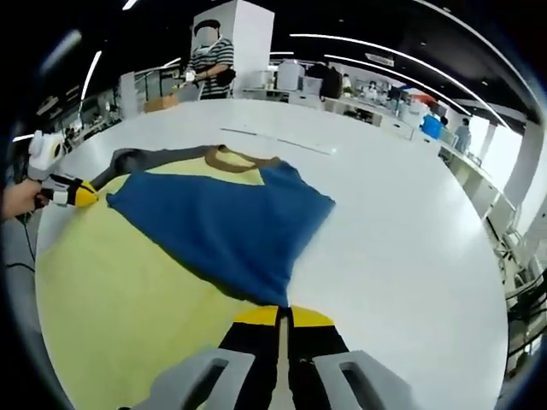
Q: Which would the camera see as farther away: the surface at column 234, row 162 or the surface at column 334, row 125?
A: the surface at column 334, row 125
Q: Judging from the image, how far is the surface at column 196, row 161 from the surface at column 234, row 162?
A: roughly 7.1 cm
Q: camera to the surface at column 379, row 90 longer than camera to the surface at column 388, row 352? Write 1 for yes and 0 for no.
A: 1
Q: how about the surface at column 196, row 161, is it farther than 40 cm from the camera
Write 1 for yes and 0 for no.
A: 0
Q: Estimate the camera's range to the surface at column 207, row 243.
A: roughly 15.5 cm
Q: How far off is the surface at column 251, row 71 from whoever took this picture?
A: roughly 211.2 cm
